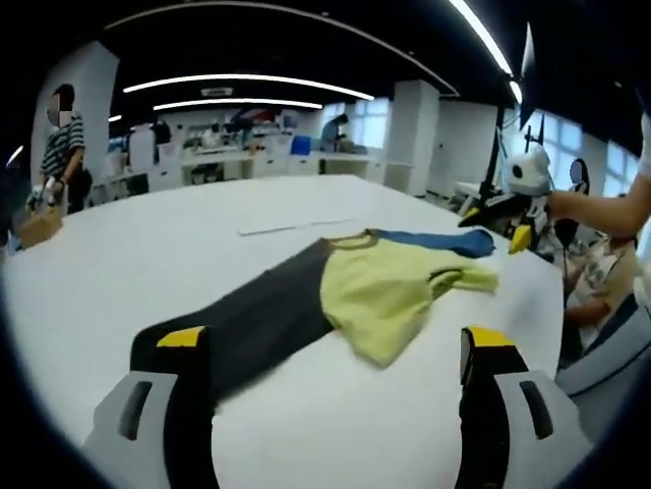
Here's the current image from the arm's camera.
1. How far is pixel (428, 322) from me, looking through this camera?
24.7 cm.
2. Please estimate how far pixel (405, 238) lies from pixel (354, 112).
563.0 cm.
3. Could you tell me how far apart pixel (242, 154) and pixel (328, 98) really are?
440.9 cm.
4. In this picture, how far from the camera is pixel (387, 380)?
17.3 cm.
